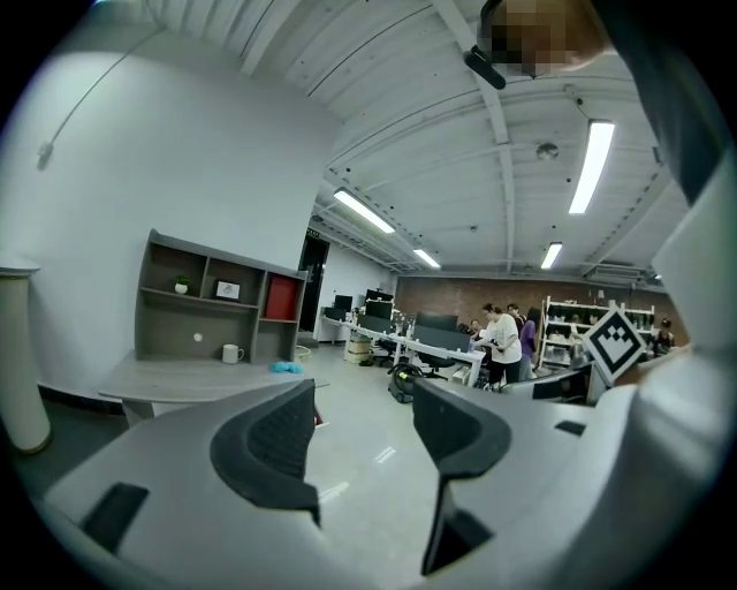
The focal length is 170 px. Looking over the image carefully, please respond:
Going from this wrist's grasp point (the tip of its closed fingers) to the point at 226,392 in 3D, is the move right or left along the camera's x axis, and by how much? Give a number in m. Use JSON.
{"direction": "left", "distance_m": 0.587}

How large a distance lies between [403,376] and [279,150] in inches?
104.00

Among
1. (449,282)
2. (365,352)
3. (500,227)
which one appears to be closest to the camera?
(500,227)

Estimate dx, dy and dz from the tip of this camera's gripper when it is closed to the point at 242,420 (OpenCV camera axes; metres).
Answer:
(-0.051, -0.011, -0.066)

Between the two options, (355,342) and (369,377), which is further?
(355,342)

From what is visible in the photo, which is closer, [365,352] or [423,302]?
[365,352]

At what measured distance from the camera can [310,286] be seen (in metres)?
4.36

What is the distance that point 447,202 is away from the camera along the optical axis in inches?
92.71

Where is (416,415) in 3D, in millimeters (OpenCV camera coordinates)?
(28, 71, 89)

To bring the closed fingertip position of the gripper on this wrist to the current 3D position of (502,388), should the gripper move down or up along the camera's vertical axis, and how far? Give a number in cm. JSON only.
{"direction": "down", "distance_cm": 6.5}

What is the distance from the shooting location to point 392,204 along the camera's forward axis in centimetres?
274.0

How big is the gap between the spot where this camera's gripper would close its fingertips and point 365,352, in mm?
3665

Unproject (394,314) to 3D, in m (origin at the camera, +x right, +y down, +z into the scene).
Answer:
(0.450, 0.328, 2.984)

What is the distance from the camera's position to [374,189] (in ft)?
7.89

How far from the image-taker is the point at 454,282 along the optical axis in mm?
4961

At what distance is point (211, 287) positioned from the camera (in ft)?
2.52

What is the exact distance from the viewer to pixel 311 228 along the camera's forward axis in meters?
3.33

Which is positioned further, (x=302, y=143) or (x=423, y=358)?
(x=423, y=358)

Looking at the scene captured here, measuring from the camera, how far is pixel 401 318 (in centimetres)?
291.2

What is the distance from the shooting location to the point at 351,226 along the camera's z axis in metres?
3.39

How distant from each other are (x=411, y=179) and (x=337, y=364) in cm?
331.2

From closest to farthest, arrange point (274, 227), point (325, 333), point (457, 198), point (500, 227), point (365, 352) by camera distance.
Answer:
point (274, 227), point (457, 198), point (500, 227), point (365, 352), point (325, 333)

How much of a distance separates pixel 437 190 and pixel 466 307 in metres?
3.61

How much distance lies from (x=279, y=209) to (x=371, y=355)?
3.54m

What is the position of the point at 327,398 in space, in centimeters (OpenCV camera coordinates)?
(-49.6, 125.4, 190.8)

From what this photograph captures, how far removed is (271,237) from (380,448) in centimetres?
184.4

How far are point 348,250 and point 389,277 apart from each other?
6.512ft
